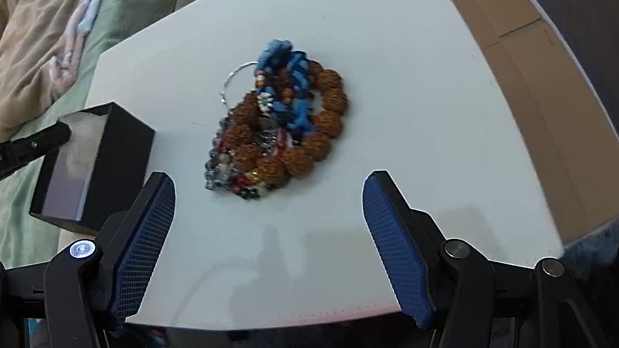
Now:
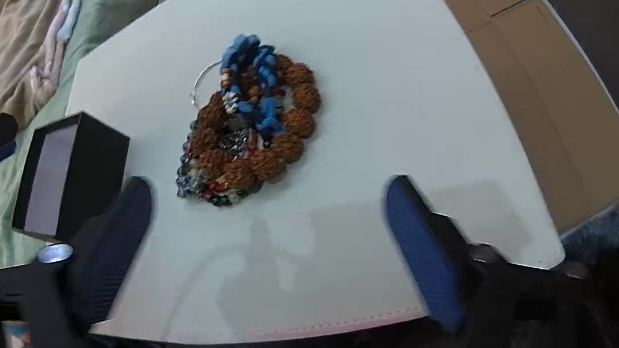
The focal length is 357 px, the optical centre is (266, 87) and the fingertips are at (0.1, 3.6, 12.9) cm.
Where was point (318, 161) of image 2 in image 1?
[344, 161]
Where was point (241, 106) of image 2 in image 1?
[276, 105]
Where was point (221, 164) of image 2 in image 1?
[255, 158]
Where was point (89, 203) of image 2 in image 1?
[115, 193]
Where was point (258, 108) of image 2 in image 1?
[291, 108]
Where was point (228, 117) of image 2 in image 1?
[260, 115]
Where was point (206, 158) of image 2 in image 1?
[240, 152]
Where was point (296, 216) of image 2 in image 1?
[320, 211]
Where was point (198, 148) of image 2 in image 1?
[232, 143]
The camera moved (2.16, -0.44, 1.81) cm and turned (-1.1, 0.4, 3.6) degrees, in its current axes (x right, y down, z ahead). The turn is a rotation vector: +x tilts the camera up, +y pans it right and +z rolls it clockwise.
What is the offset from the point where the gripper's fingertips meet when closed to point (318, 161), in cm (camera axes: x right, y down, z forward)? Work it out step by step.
In image 1: (344, 161)
Lens distortion: too large to triangulate
Depth ~ 21.5 cm
Right of the camera = (x - centre x) * depth / focal length = (318 - 266) * 21.5 / 357 = 3.1 cm
Down from the camera = (y - centre y) * depth / focal length = (161 - 87) * 21.5 / 357 = 4.5 cm
From the fingertips = (right, down, depth) - fingertips = (3.1, 4.5, 21.5) - (0.1, 3.6, 12.9) = (3.0, 0.9, 8.6) cm
Between the fingers? no
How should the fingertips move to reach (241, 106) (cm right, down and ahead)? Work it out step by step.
In image 1: (276, 105)
Lens distortion: small
With the camera's turn undone = (276, 105) rotated by (1.1, -0.4, -3.6) degrees = (274, 98)
Disparity in x = 274 - 241 = 33 px
Pixels from centre = 274 - 266 = 8 px
Depth = (focal length * move right - pixels from centre * move ahead) / disparity = (357 * 2.16 - 8 * 1.81) / 33 = (771.12 - 14.48) / 33 = 756.64 / 33 = 22.9 cm
Right of the camera = (x - centre x) * depth / focal length = (241 - 266) * 22.9 / 357 = -1.6 cm
Down from the camera = (y - centre y) * depth / focal length = (106 - 87) * 22.9 / 357 = 1.2 cm
From the fingertips = (right, down, depth) - fingertips = (-1.6, 1.2, 22.9) - (0.1, 3.6, 12.9) = (-1.7, -2.4, 10.0) cm
Between the fingers? no
